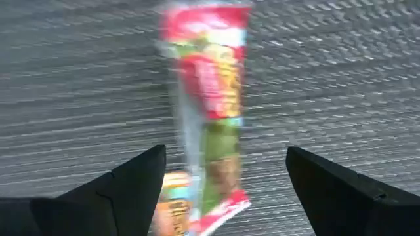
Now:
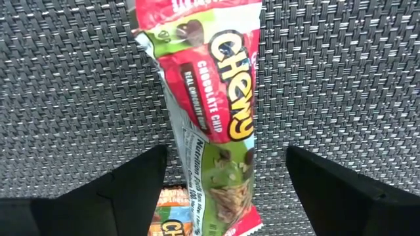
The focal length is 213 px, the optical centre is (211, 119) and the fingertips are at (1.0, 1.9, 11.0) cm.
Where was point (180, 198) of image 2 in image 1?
[185, 180]
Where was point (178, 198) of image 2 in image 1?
[184, 180]
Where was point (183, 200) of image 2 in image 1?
[188, 182]
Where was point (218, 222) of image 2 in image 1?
[215, 193]
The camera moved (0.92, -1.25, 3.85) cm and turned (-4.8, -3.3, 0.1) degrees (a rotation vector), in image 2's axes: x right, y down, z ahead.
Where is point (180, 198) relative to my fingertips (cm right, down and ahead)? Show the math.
In image 1: (185, 180)
Lens distortion: small
With the camera's turn undone = (185, 180) rotated by (4.8, 3.3, -0.1) degrees = (198, 161)
Parallax in y = 161 - 198 = -37 px
Pixels from centre = 161 - 119 = 42 px
Depth = (focal length * move down - pixels from centre * move ahead) / parallax = (213 * (-1.25) - 42 * 3.85) / (-37) = (-266.25 - 161.7) / (-37) = -427.95 / (-37) = 11.6 cm
Right of the camera = (x - centre x) * depth / focal length = (180 - 211) * 11.6 / 213 = -1.7 cm
Down from the camera = (y - centre y) * depth / focal length = (198 - 119) * 11.6 / 213 = 4.3 cm
From the fingertips = (right, down, depth) - fingertips = (-1.7, 4.3, 11.6) - (1.0, 1.9, 11.0) = (-2.7, 2.4, 0.6) cm
Between the fingers? no
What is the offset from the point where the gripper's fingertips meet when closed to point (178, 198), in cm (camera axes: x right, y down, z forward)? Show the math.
In image 1: (184, 180)
Lens distortion: small
With the camera's turn undone = (184, 180) rotated by (4.8, 3.3, -0.1) degrees = (197, 161)
Parallax in y = 161 - 198 = -37 px
Pixels from centre = 161 - 119 = 42 px
Depth = (focal length * move down - pixels from centre * move ahead) / parallax = (213 * (-1.25) - 42 * 3.85) / (-37) = (-266.25 - 161.7) / (-37) = -427.95 / (-37) = 11.6 cm
Right of the camera = (x - centre x) * depth / focal length = (178 - 211) * 11.6 / 213 = -1.8 cm
Down from the camera = (y - centre y) * depth / focal length = (198 - 119) * 11.6 / 213 = 4.3 cm
From the fingertips = (right, down, depth) - fingertips = (-1.8, 4.3, 11.6) - (1.0, 1.9, 11.0) = (-2.8, 2.4, 0.6) cm
Between the fingers? no
